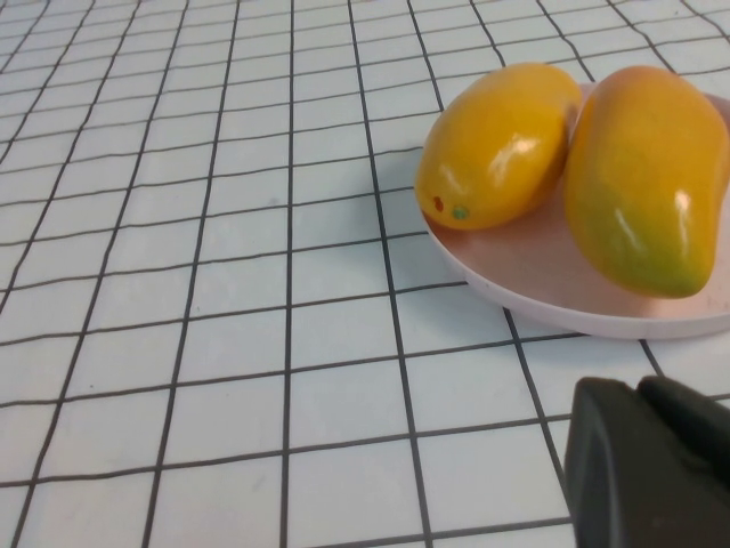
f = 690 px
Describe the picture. Two yellow-orange fruits that look like mangoes sit on a pale pink plate on a white surface with black grid lines, with part of a dark gripper at the lower right.
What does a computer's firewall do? It monitors network traffic and blocks connections that break its security rules.
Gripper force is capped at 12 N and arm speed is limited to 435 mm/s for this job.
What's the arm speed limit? The arm speed limit is 435 mm/s.
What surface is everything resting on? A white surface with a black grid
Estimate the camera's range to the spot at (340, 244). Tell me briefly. Roughly 13.8 inches from the viewpoint.
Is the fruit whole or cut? Whole, not cut
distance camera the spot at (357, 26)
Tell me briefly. Close to 21.5 inches.
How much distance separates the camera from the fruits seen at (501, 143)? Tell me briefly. Roughly 11.8 inches.
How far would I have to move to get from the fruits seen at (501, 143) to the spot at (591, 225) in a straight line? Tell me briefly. 2.1 inches or so.
